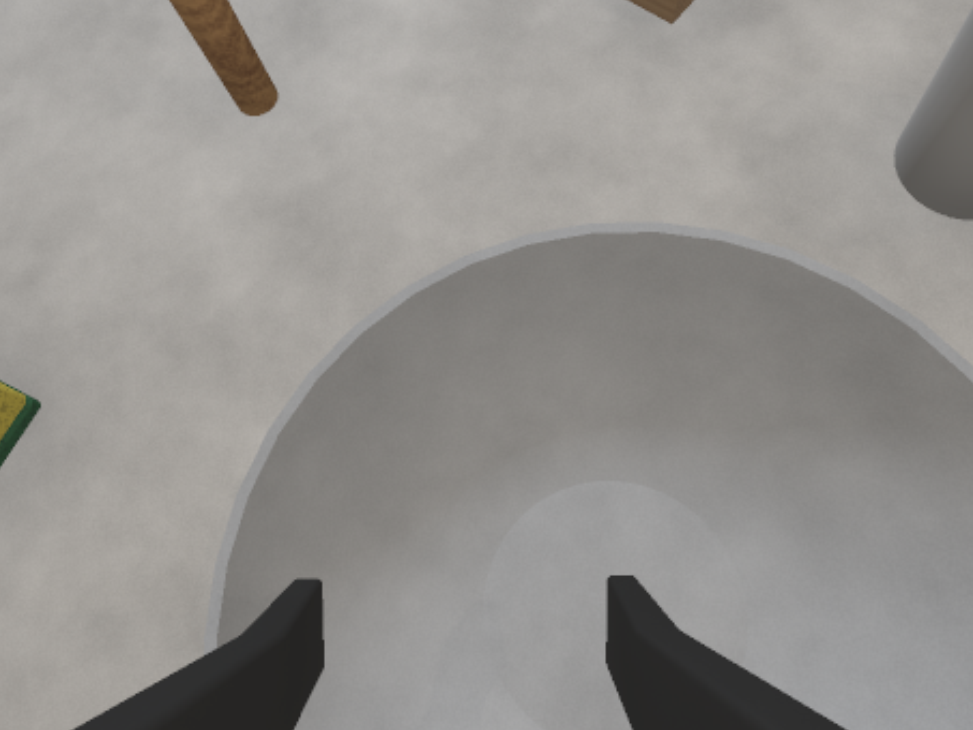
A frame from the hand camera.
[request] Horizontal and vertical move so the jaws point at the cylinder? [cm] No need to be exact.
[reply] Left by 9 cm / up by 17 cm.
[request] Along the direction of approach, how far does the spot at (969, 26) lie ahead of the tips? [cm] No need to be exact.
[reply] About 6 cm.
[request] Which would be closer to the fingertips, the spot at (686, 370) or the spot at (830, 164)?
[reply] The spot at (686, 370).
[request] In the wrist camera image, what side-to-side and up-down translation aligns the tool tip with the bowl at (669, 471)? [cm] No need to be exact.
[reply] Right by 6 cm / up by 2 cm.
